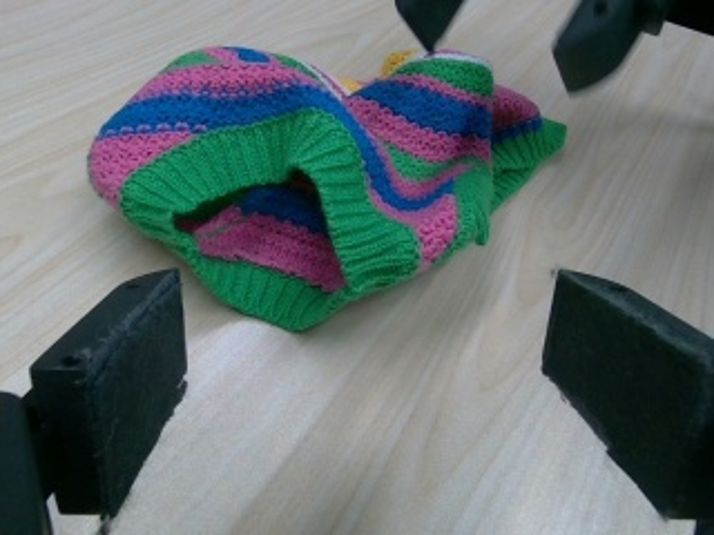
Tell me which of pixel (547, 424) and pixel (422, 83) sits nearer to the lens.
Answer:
Comparing pixel (547, 424) and pixel (422, 83), the smaller distance from the camera belongs to pixel (547, 424).
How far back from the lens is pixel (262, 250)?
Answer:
As far as I can tell, pixel (262, 250) is 16.8 centimetres from the camera.
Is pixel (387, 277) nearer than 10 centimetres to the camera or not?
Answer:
Nope.
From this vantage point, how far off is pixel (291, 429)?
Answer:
Seen from the camera, pixel (291, 429) lies at a depth of 14.5 centimetres.
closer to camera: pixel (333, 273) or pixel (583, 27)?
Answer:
Of pixel (333, 273) and pixel (583, 27), the lower depth value goes to pixel (583, 27).
